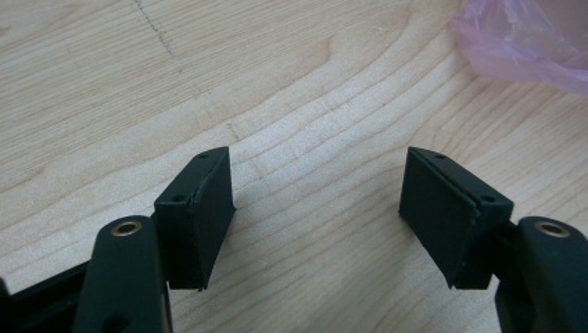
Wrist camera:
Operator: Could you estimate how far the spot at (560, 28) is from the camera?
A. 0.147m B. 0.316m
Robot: A.
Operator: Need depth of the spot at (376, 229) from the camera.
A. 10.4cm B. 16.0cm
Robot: A.
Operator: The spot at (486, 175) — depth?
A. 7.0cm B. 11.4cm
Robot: B.
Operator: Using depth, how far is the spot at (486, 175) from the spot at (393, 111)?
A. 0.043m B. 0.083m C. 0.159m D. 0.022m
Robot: A.
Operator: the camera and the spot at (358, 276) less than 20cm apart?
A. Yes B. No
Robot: A.
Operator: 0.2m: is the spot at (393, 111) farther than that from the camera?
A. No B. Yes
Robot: A.
